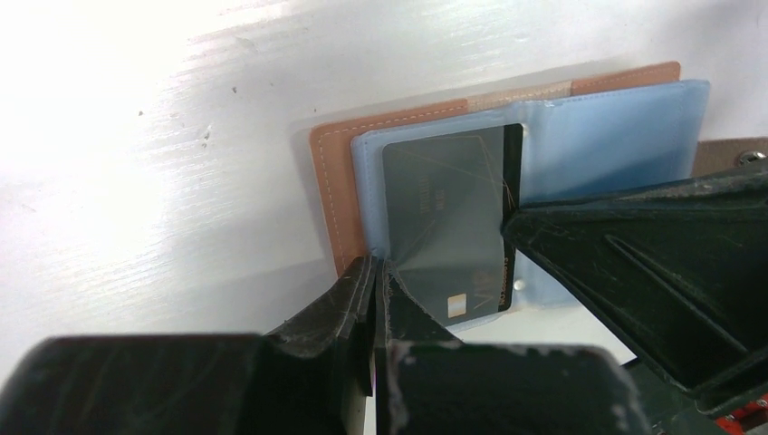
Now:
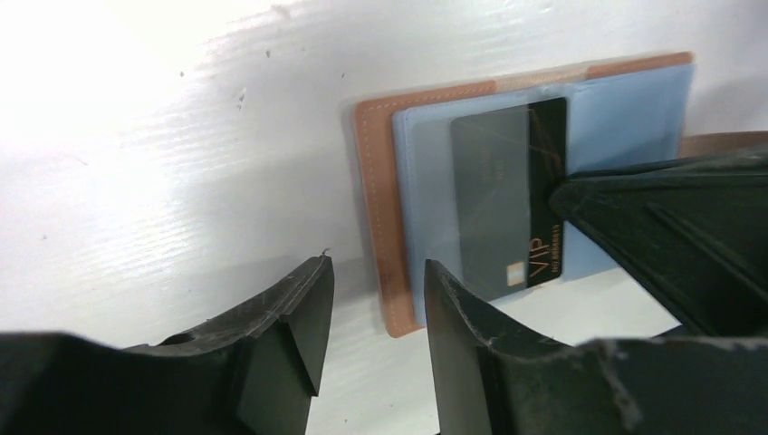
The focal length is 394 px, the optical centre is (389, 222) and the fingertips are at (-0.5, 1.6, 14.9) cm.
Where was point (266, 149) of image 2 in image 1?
[234, 188]
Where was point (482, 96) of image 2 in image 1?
[451, 117]
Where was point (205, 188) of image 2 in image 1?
[171, 229]
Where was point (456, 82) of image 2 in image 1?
[426, 100]
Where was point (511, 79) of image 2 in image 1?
[484, 96]
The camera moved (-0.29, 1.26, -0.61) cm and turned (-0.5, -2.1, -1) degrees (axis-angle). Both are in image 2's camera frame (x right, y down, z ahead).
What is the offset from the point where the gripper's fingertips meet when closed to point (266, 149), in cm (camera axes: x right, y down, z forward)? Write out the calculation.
Match in image 1: (234, 188)
Lens distortion: small
With the camera's turn undone = (234, 188) rotated by (0.5, 2.1, 1) degrees = (251, 182)
Shift in y = 182 - 149 = 33 px
Pixels from centre = 182 - 222 = -40 px
Depth = (focal length * move down - pixels from centre * move ahead) / shift = (394 * 1.26 - (-40) * (-0.61)) / 33 = (496.44 - 24.4) / 33 = 472.04 / 33 = 14.3 cm
Right of the camera = (x - centre x) * depth / focal length = (266 - 389) * 14.3 / 394 = -4.5 cm
Down from the camera = (y - centre y) * depth / focal length = (149 - 222) * 14.3 / 394 = -2.6 cm
Offset = (right, down, depth) - fingertips = (-4.5, -2.6, 14.3) - (-0.5, 1.6, 14.9) = (-4.0, -4.2, -0.6) cm
Between the fingers? no
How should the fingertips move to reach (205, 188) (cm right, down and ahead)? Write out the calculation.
Match in image 1: (171, 229)
Lens distortion: small
With the camera's turn undone = (171, 229) rotated by (0.5, 2.1, 1) degrees = (189, 222)
Shift in y = 222 - 188 = 34 px
Pixels from centre = 222 - 222 = 0 px
Depth = (focal length * move down - pixels from centre * move ahead) / shift = (394 * 1.26 - 0 * (-0.61)) / 34 = (496.44 - 0) / 34 = 496.44 / 34 = 14.6 cm
Right of the camera = (x - centre x) * depth / focal length = (205 - 389) * 14.6 / 394 = -6.8 cm
Down from the camera = (y - centre y) * depth / focal length = (188 - 222) * 14.6 / 394 = -1.3 cm
Offset = (right, down, depth) - fingertips = (-6.8, -1.3, 14.6) - (-0.5, 1.6, 14.9) = (-6.3, -2.9, -0.3) cm
Between the fingers? no
